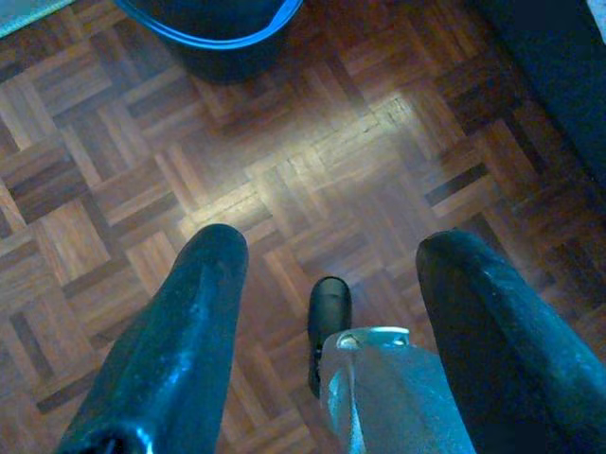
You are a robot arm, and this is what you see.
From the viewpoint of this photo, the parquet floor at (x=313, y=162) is 66.6 centimetres away.
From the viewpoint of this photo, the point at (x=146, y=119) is 67.5 centimetres away.
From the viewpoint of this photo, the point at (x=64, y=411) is 63.0 centimetres away.
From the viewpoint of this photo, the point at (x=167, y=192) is 66.4 centimetres away.
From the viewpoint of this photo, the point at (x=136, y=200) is 66.3 centimetres away.
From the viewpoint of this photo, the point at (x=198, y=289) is 6.8 centimetres away.
